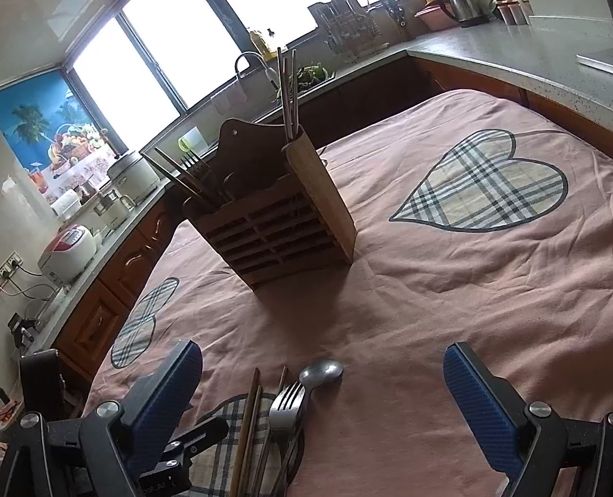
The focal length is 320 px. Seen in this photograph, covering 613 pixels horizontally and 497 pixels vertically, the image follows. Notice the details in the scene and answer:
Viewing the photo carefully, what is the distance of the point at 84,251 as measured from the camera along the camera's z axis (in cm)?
121.4

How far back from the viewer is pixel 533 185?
0.247 meters

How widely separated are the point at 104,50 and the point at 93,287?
6.664ft

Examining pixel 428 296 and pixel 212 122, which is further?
pixel 212 122

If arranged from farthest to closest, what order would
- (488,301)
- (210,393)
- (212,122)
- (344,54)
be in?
(212,122), (344,54), (210,393), (488,301)

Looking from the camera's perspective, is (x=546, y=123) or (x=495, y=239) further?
(x=546, y=123)

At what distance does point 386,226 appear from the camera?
34.3 cm

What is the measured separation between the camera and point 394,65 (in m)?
1.162

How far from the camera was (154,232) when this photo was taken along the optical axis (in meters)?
1.476

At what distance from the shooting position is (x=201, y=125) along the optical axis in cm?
195.4

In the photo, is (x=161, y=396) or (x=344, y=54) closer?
(x=161, y=396)

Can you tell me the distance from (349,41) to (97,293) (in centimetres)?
170.0

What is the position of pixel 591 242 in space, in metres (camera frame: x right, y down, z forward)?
(0.217, -0.006, 0.169)

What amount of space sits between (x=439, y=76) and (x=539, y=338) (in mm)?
1011

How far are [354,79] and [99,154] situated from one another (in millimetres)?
2015

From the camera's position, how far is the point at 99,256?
1.213 meters

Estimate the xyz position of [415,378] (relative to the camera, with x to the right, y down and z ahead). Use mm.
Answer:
(72, 87, 190)

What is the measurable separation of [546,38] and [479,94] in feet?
0.983

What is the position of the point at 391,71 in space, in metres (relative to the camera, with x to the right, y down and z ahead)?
(0.357, -0.768, 1.181)

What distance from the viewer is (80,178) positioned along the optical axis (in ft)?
5.951

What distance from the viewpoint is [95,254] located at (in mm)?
1324

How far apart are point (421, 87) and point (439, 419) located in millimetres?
1374

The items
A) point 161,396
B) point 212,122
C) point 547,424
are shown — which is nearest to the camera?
point 547,424
